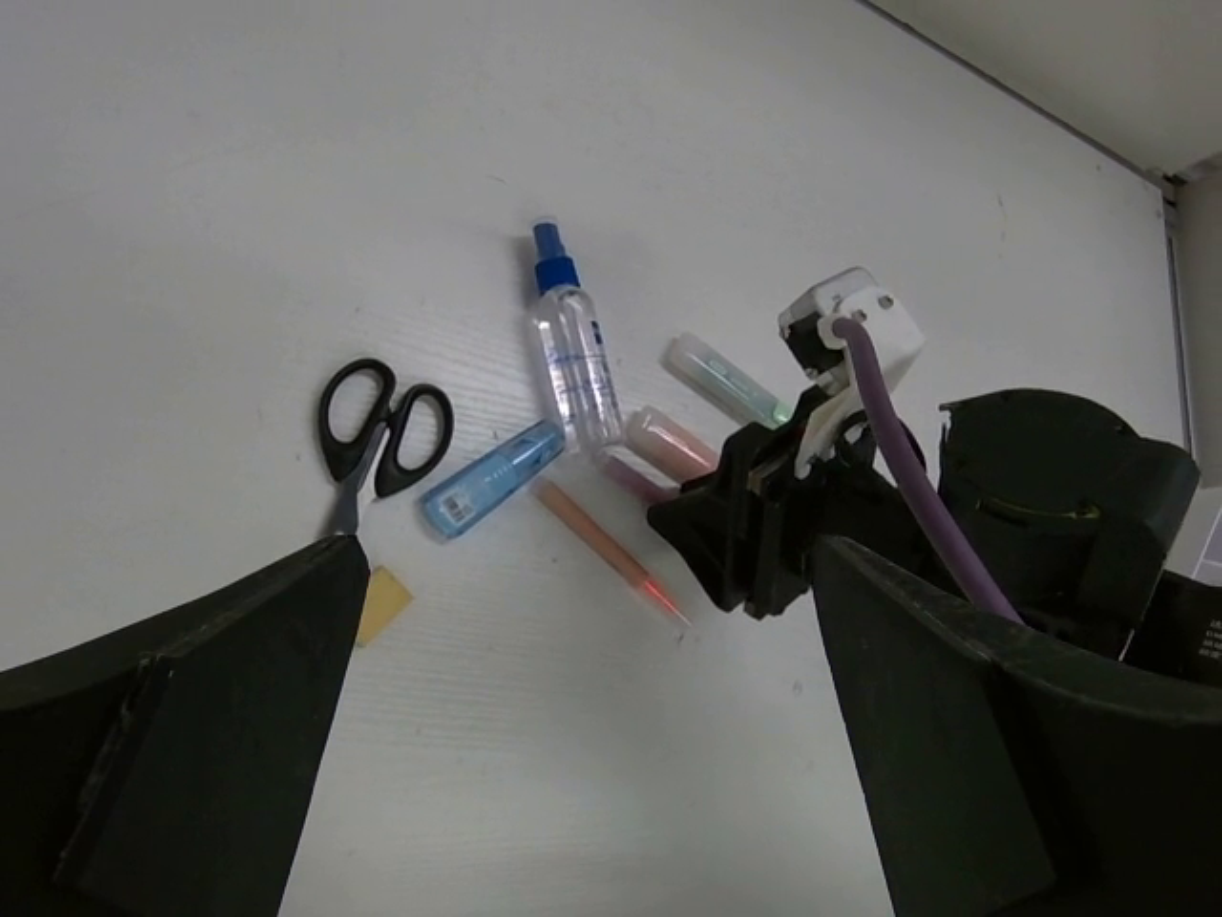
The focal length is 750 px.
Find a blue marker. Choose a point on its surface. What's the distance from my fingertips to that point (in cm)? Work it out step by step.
Where the fingertips would meet: pixel (587, 551), depth: about 14.9 cm
Blue marker: pixel (464, 497), depth: about 36.5 cm
Ahead = object depth - fingertip depth = 36.5 - 14.9 = 21.6 cm
Right of the fingertips: about -6.8 cm
Down from the fingertips: about -0.2 cm
Distance = sqrt(ahead^2 + right^2 + down^2) = sqrt(21.6^2 + (-6.8)^2 + (-0.2)^2) = 22.6 cm
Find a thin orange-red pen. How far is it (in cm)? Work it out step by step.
Pixel: (548, 495)
Edge pixels: (535, 481), (690, 623)
Apparent size = sqrt((690 - 535)^2 + (623 - 481)^2) = 210 px
Physical size: about 12.1 cm
Distance from the camera = focal length * physical size / apparent size = 750 * 12.1 / 210 = 43.2 cm
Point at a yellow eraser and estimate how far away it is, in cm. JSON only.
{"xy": [388, 597], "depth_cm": 34.4}
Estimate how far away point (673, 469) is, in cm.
43.4
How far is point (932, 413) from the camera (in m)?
0.551
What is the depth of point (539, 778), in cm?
37.3
